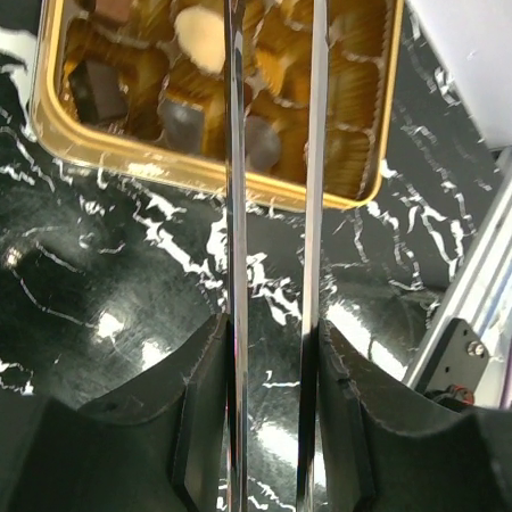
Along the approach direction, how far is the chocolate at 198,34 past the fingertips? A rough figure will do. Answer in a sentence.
Looking down the gripper's axis, the fingertips are behind the chocolate at 198,34 by 155 mm.
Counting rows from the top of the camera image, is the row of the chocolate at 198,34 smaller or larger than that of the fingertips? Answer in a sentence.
The row number is smaller for the chocolate at 198,34.
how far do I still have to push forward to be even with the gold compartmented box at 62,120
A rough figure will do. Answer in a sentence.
The along-axis distance from the fingertips to the gold compartmented box at 62,120 works out to 72 mm.
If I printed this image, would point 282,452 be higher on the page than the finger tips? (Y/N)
N.
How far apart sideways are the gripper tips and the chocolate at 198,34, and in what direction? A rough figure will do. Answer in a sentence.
Lining my fingers up with the chocolate at 198,34 takes a sideways move of 40 mm left.
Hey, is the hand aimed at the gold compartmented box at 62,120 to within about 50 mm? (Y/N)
N.
